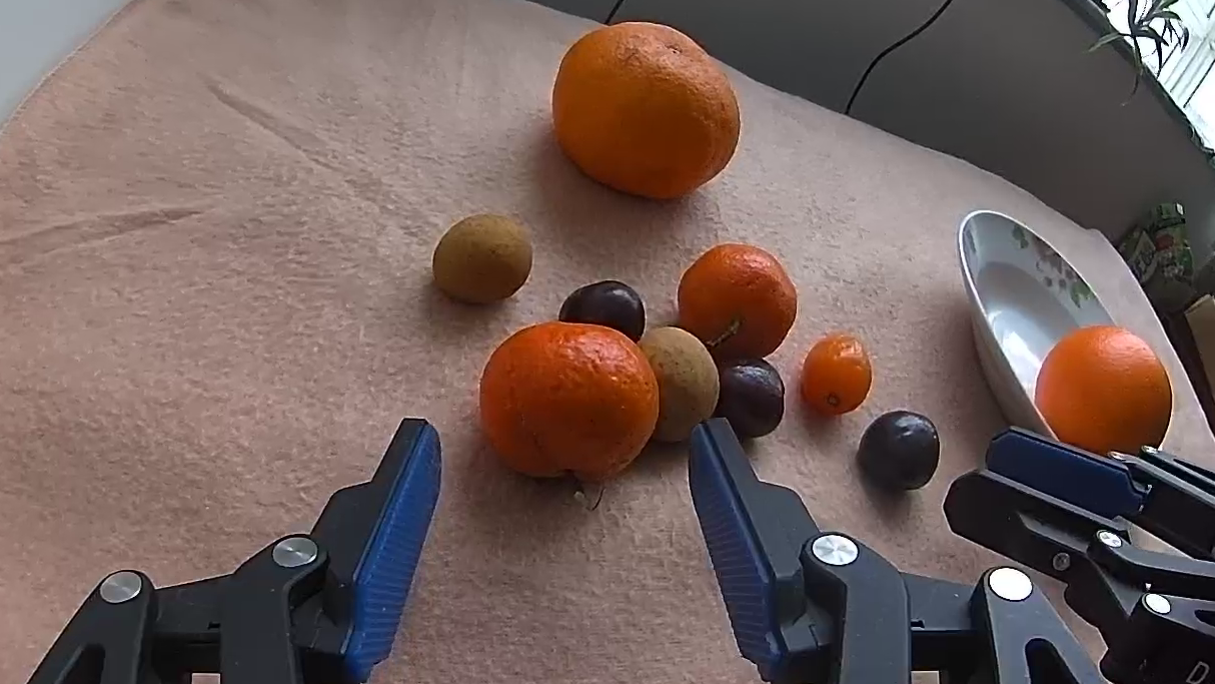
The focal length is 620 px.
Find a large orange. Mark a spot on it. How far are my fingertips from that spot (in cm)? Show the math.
Where the fingertips would meet: pixel (565, 435), depth ≈ 13.1 cm
Large orange: pixel (647, 112), depth ≈ 19.8 cm
Forward = object depth - fingertip depth = 19.8 - 13.1 = 6.7 cm
Right of the fingertips ≈ 2.7 cm
Down from the fingertips ≈ -8.8 cm
Straight-line distance = √(forward² + right² + down²) = √(6.7² + 2.7² + (-8.8)²) = 11.4 cm
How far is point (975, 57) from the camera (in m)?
0.47
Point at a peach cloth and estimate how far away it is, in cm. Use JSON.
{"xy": [168, 319], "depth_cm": 13.4}
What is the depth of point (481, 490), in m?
0.14
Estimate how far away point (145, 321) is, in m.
0.13
